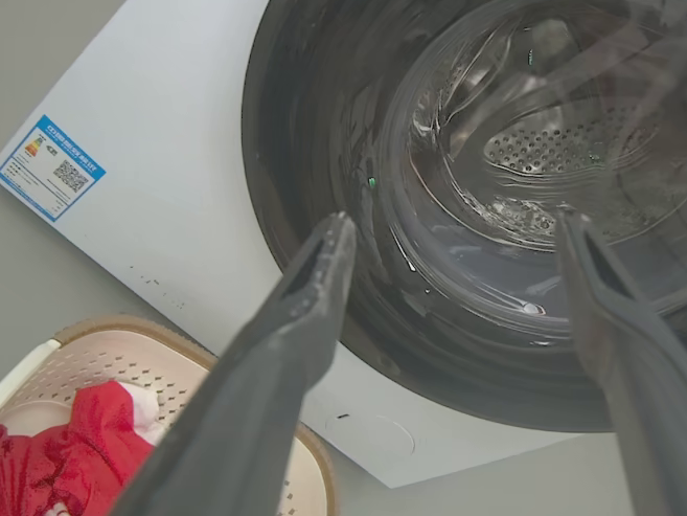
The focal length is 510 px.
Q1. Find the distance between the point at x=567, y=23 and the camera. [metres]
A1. 0.317m

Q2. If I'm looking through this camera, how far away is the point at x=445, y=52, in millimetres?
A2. 348mm

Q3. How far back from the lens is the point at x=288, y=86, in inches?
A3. 14.4in

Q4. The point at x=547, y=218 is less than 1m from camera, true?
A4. yes

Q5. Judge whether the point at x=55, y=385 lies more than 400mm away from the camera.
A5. yes

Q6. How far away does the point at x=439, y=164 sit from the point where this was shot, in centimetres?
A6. 44.4cm

